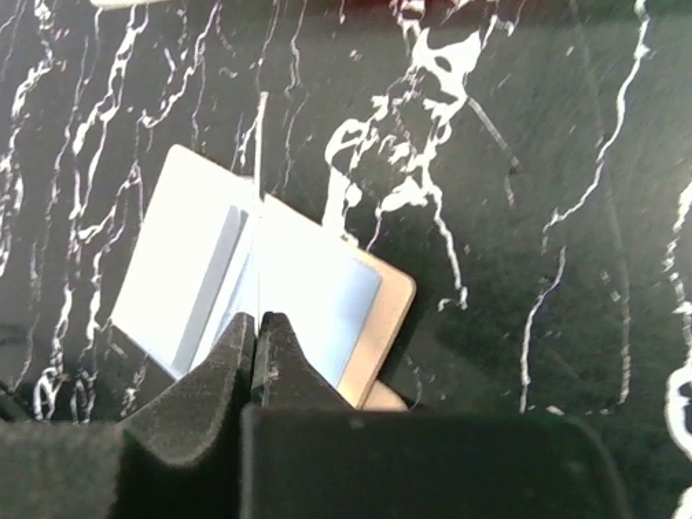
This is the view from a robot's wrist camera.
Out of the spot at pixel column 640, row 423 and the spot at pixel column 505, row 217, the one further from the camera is the spot at pixel column 505, row 217.
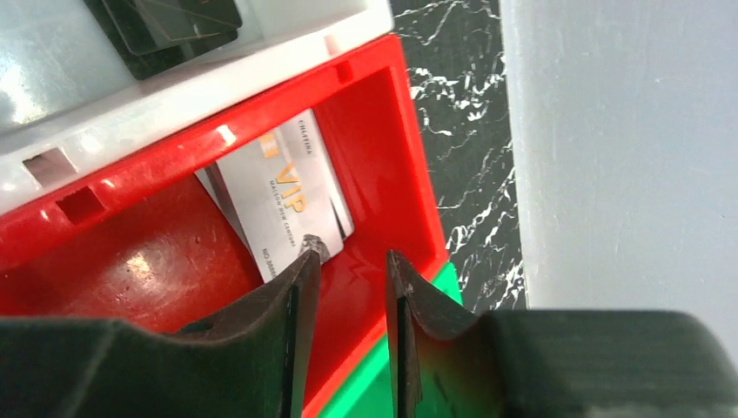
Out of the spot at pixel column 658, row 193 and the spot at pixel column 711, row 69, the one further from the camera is the spot at pixel column 658, row 193.
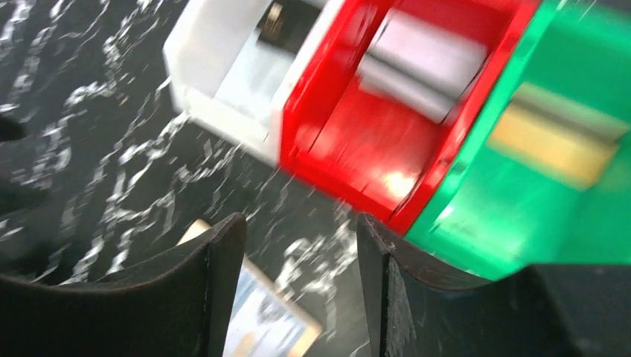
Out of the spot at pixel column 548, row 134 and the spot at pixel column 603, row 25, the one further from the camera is the spot at pixel column 548, row 134.
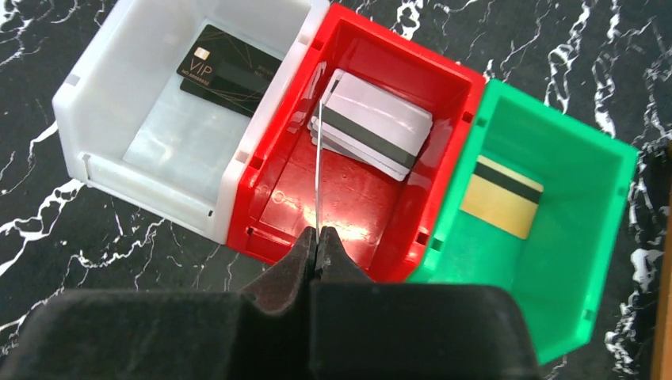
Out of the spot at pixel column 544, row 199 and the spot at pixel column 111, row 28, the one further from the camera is the spot at pixel column 544, row 199.
